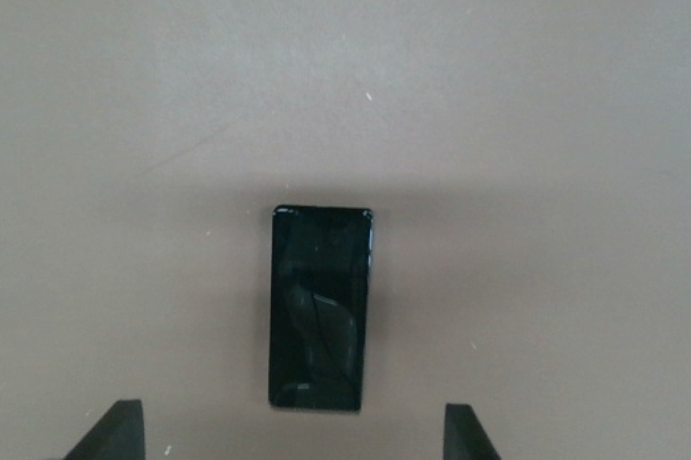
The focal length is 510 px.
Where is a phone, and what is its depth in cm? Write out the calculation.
Position in the image: (321, 243)
Endpoints: (317, 408), (323, 207)
Apparent size = sqrt((323 - 317)**2 + (408 - 207)**2) = 201 px
True size ~ 15.4 cm
Distance = focal length * true size / apparent size = 510 * 15.4 / 201 = 39.1 cm
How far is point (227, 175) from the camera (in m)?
0.366
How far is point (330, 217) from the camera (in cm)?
35.9
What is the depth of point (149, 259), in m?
0.378
